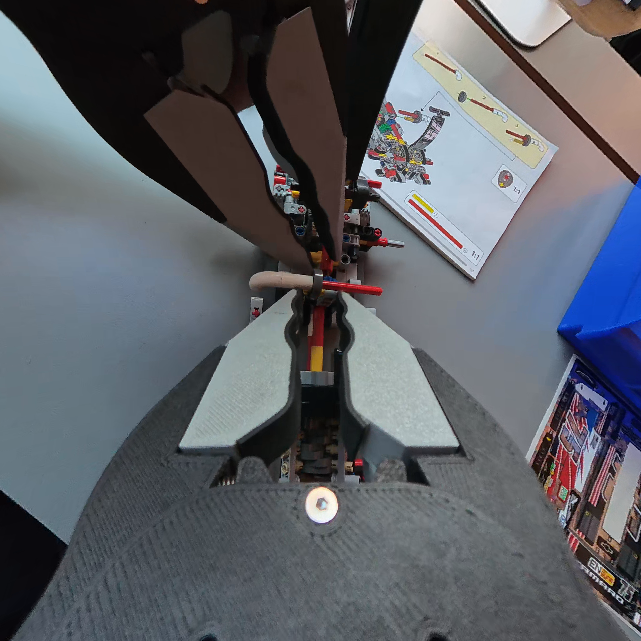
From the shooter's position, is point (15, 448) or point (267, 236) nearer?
point (267, 236)

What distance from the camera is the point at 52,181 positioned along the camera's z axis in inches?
7.00

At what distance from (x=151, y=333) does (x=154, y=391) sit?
0.037m

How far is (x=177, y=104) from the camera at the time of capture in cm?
8.5

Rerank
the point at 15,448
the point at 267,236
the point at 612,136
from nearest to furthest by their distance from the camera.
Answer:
1. the point at 267,236
2. the point at 15,448
3. the point at 612,136

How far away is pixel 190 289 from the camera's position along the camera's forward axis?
0.185 meters

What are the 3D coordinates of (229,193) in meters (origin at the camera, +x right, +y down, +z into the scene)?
(-0.036, -0.050, 0.106)

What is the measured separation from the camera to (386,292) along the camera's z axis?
0.718ft

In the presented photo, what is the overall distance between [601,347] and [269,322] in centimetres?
26.5

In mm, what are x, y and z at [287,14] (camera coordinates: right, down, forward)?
(-11, -98, 86)

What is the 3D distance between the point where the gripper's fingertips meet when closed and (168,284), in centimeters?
10.8

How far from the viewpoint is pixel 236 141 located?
0.320ft

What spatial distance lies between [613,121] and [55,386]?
0.619 meters

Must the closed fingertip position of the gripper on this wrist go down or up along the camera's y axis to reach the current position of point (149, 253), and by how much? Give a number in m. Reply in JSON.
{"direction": "up", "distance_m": 0.032}

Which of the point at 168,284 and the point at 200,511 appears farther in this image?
the point at 168,284

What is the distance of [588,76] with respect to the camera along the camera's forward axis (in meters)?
0.340

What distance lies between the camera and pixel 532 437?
0.224 m

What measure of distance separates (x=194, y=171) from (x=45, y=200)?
0.512 feet

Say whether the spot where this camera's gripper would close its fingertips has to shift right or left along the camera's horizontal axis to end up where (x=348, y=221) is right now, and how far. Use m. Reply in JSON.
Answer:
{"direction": "right", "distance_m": 0.020}

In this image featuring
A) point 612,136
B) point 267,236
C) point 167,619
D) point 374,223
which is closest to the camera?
point 167,619

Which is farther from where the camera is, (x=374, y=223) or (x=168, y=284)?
(x=374, y=223)

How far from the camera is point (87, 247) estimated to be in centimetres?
17.5

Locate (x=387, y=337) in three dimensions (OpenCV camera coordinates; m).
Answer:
(0.025, 0.006, 0.101)

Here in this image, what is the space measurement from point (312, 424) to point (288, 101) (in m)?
0.144

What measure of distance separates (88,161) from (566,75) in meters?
0.519

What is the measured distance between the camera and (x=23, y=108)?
0.182m

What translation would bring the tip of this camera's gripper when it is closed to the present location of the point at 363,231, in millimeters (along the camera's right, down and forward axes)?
(30, -49, 36)
